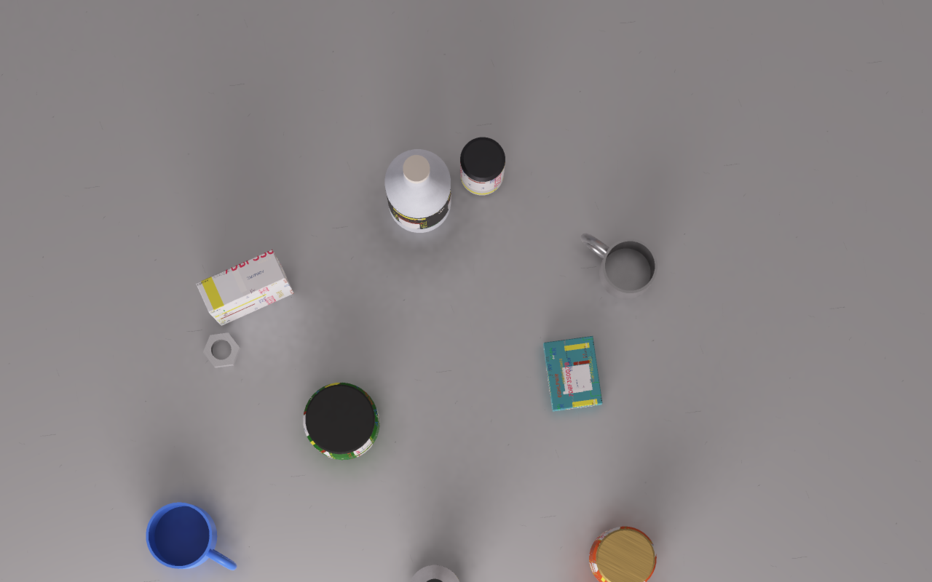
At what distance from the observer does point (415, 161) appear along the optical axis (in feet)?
10.94

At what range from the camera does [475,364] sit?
3616 mm

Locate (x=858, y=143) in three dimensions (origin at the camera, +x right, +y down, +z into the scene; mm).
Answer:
(477, -179, 3643)

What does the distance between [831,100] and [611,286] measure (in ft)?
1.21

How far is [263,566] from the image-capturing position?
359.3cm

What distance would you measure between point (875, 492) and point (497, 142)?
2.047 feet

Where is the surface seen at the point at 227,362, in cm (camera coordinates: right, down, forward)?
(-28.6, 8.6, 359.5)

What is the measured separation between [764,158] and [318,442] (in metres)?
0.65

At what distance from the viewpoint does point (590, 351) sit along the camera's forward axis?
3584mm

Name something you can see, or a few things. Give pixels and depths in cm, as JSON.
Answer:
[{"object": "nut", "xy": [215, 340], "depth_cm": 359.8}, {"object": "box", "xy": [245, 288], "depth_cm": 343.8}]

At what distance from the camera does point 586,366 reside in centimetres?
358.2

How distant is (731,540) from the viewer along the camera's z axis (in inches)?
141.62

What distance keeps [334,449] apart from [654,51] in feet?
2.07

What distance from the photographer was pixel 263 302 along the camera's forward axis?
3.58 metres

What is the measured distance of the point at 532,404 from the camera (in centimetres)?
361.2
